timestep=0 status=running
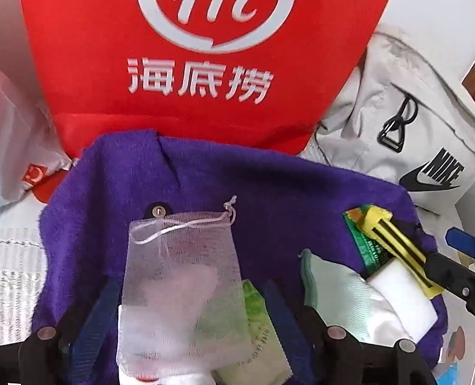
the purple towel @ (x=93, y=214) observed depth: 156 mm
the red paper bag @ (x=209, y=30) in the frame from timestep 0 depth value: 131 mm
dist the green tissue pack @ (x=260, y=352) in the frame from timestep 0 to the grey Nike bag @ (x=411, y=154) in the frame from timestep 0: 251 mm
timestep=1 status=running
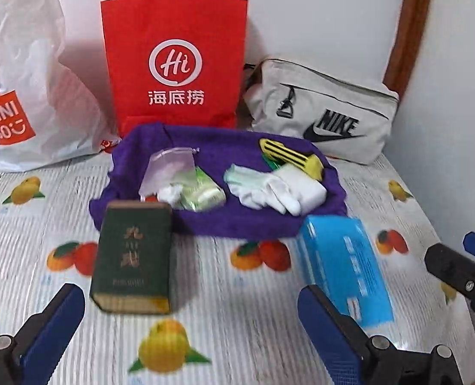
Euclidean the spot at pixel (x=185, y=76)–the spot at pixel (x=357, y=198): 373 mm
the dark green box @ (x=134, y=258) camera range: 239 mm
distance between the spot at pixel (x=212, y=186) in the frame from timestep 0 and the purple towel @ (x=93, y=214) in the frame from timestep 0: 99 mm
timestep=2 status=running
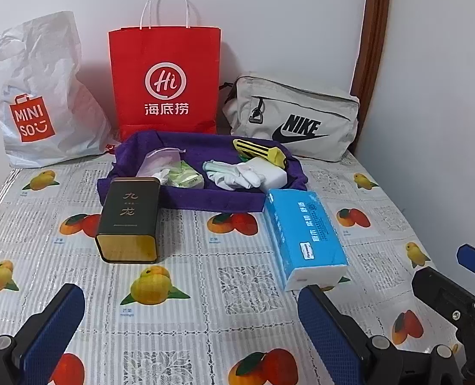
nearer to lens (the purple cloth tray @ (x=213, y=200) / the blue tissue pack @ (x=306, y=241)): the blue tissue pack
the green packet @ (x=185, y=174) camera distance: 460 mm
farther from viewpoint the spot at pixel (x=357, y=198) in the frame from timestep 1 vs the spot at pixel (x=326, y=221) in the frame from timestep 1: the spot at pixel (x=357, y=198) in the frame from timestep 1
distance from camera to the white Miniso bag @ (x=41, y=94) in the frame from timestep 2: 356 mm
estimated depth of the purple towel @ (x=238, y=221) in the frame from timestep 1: 335 mm
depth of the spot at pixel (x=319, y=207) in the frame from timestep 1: 397 mm
